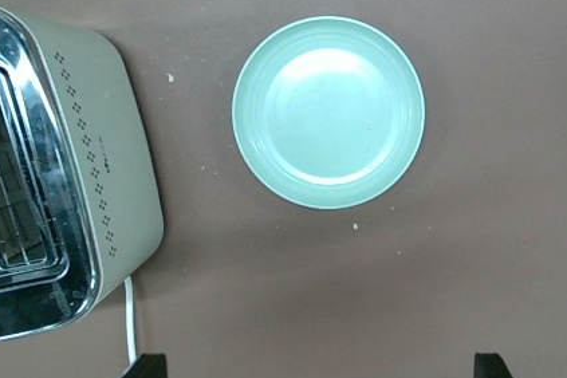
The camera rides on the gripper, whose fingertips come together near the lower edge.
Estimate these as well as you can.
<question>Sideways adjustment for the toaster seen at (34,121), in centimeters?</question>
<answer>22.1 left</answer>
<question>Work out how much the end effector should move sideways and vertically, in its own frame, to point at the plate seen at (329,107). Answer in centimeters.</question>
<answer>1.8 left, 9.2 up</answer>
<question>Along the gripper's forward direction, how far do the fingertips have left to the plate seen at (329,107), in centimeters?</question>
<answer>39.9</answer>
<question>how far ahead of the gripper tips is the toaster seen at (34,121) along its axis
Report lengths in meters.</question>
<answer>0.213</answer>
